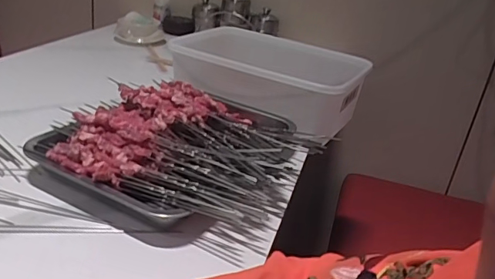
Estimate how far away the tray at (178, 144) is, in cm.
65.8
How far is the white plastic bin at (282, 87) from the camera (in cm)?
96.5
